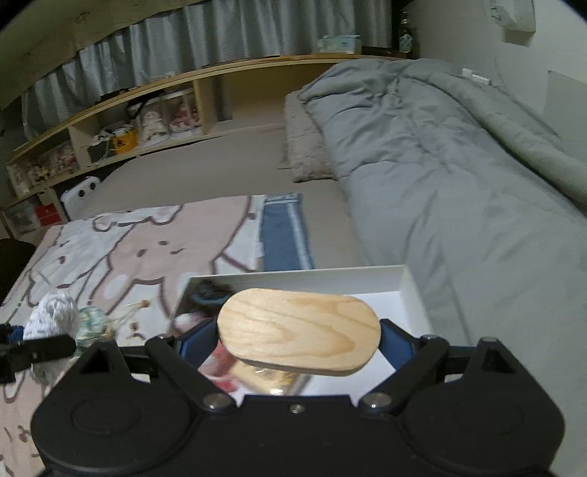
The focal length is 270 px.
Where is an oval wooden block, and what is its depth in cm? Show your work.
Pixel: (298, 332)
Edges: (217, 325), (380, 339)
Apparent span = sqrt((380 - 217)**2 + (339 - 325)**2) = 164 px
Actual span ~ 7.5 cm
Distance from the camera = focal length * actual span / apparent span = 270 * 7.5 / 164 = 12.3 cm
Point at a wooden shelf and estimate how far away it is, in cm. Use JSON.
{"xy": [202, 105], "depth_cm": 94.6}
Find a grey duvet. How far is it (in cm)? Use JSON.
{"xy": [440, 165], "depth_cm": 44.4}
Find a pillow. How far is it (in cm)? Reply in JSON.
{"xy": [305, 147], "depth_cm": 72.3}
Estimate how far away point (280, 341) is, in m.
0.12
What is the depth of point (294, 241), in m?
0.50
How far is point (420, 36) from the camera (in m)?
0.90
